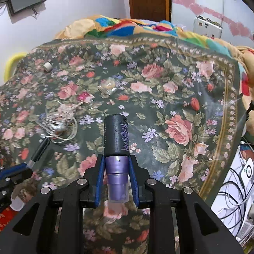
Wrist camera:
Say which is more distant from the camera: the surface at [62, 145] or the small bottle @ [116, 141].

the surface at [62, 145]

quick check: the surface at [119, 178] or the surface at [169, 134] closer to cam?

the surface at [119, 178]

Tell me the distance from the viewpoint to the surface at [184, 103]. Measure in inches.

8.8 inches

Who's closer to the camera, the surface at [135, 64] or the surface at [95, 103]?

the surface at [95, 103]

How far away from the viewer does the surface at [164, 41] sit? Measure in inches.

10.5 inches

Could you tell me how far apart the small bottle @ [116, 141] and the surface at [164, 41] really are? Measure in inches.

12.7 inches

